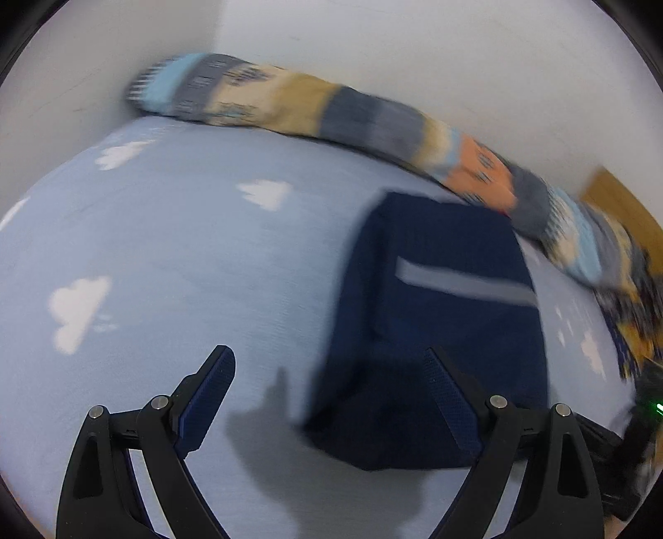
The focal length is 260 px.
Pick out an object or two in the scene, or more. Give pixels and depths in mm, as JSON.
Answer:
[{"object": "folded navy garment", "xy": [439, 332], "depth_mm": 225}, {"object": "blue bed sheet", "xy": [174, 249], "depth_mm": 244}, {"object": "patchwork bolster", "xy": [373, 116], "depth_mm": 450}]

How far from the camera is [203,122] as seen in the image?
498mm

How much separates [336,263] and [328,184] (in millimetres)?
183

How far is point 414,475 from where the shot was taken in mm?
153

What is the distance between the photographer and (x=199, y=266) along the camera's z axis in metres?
0.238

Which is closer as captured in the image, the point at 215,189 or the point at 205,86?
the point at 215,189

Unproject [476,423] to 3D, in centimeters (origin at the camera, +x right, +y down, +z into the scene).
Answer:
(4.5, 4.5, 6.0)

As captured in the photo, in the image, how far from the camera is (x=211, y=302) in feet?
0.708

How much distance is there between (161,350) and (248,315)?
3.36 inches

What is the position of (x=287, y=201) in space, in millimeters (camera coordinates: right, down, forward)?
(-60, -108, 346)

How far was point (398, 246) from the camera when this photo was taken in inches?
10.94

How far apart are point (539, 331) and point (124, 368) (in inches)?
16.73

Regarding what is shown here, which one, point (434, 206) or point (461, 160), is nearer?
point (434, 206)

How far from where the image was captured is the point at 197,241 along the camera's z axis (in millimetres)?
259

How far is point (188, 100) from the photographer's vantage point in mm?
440

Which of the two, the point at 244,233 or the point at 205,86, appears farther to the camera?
the point at 205,86

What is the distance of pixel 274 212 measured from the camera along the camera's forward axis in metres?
0.322

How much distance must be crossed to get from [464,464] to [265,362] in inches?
7.62
